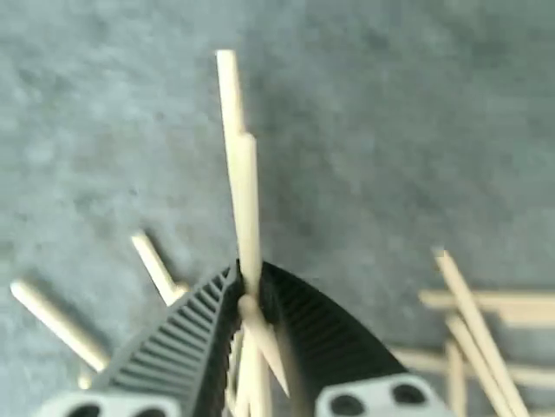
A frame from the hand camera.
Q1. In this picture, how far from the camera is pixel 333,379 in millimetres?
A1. 81 mm

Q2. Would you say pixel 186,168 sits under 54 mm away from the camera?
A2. No

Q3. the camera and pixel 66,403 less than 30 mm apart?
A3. No

